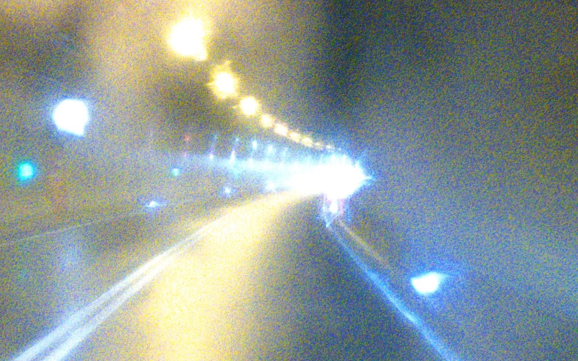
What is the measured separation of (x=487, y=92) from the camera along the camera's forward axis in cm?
1261

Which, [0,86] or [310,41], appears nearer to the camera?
[0,86]

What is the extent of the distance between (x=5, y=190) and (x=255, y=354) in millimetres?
15339

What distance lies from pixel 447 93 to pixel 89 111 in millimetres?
17558

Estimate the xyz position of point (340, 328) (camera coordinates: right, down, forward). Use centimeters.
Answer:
(53, 144, 845)

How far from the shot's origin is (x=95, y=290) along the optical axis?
10.1 metres

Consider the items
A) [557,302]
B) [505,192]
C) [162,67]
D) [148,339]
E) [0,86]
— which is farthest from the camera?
[162,67]

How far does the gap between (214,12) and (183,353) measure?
43.2 ft

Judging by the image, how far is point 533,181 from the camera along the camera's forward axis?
10400mm

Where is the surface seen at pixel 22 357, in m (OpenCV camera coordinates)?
(-2.16, 1.37, 6.64)

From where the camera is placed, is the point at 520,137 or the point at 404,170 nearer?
the point at 520,137

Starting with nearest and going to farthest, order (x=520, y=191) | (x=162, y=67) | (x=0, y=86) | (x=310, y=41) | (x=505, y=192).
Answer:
1. (x=520, y=191)
2. (x=505, y=192)
3. (x=0, y=86)
4. (x=310, y=41)
5. (x=162, y=67)

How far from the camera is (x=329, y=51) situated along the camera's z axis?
25.2 m

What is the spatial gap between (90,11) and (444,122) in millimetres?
8423

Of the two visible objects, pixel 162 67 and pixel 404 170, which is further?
pixel 162 67

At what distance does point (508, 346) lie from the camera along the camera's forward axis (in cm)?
674

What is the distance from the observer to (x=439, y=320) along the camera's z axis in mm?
8831

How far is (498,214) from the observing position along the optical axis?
11989 mm

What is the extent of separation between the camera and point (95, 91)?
29.2 meters

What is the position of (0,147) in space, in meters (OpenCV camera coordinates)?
(-7.41, -0.80, 21.01)

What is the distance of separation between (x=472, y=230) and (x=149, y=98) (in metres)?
26.4

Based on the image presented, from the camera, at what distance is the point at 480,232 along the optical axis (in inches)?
506

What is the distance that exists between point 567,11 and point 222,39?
49.4ft
